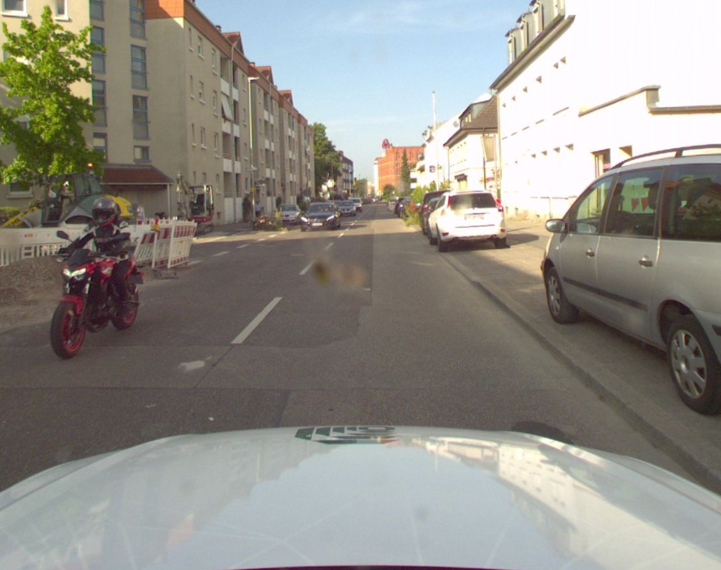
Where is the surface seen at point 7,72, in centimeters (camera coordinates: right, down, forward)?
(-1501, -885, 2443)

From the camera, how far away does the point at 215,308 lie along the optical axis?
8.67m

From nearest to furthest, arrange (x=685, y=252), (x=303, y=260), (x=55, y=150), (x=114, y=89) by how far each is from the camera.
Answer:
(x=685, y=252) < (x=303, y=260) < (x=55, y=150) < (x=114, y=89)

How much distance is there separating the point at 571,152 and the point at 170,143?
21588 mm

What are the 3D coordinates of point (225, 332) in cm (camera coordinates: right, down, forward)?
(-156, 53, 719)

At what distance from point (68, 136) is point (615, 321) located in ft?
82.9

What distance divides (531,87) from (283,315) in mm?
23170

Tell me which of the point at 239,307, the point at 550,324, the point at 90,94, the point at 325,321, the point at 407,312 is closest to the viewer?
the point at 550,324

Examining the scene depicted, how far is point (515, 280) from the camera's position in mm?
10302

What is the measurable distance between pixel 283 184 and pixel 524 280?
201ft

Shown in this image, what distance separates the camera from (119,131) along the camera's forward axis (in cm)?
3148

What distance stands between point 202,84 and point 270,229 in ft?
36.7

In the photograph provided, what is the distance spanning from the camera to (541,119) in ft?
84.7

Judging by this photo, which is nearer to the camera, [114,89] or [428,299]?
[428,299]

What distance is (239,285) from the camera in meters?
11.1

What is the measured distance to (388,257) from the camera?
15.9 metres

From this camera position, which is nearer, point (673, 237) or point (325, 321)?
point (673, 237)

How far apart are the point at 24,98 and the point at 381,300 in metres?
25.0

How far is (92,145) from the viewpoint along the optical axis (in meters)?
28.2

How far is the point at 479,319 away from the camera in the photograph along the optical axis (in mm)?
7761

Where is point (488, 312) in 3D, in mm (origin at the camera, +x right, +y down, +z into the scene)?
(1683, 322, 8245)

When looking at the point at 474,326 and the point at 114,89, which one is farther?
the point at 114,89

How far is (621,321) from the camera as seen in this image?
5.26m
